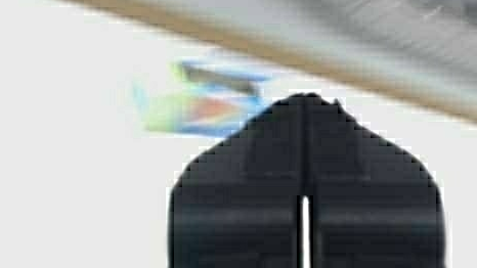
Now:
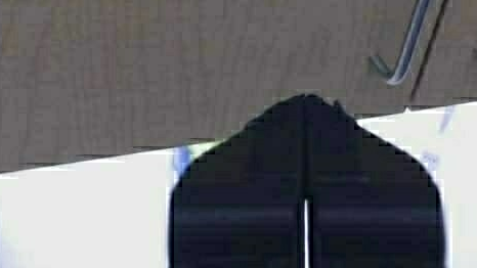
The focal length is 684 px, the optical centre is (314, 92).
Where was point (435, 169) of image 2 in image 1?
hidden
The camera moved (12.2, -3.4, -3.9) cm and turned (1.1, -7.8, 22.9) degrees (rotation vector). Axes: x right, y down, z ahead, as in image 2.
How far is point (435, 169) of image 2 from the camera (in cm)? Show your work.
Same point in image 1: hidden, so can't triangulate
Depth ≈ 85.0 cm
